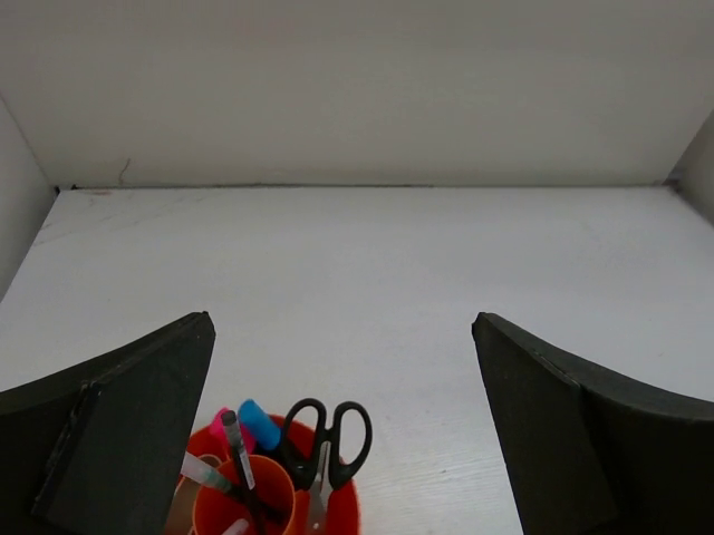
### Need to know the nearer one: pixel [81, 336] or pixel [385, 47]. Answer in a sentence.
Of pixel [81, 336] and pixel [385, 47], nearest the camera position is pixel [81, 336].

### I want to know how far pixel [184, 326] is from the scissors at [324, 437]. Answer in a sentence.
The 3D distance between pixel [184, 326] and the scissors at [324, 437] comes to 19.9 centimeters.

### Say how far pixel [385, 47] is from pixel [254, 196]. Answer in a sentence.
The straight-line distance between pixel [385, 47] and pixel [254, 196] is 29.3 centimeters.

